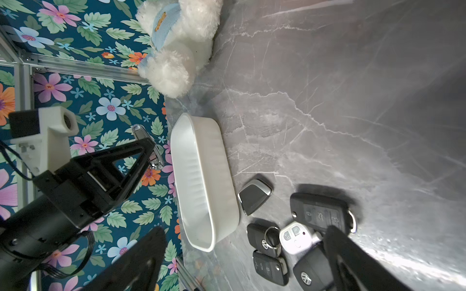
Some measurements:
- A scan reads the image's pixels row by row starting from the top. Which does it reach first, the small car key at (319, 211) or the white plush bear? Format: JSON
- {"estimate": "the white plush bear"}
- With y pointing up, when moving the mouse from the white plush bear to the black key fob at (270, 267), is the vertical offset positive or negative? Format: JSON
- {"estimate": "negative"}
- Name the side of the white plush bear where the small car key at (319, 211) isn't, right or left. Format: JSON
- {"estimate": "left"}
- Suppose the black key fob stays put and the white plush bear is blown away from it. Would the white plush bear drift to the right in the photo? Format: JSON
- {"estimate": "no"}
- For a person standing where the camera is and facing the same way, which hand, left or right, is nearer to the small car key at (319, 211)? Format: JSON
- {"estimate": "right"}
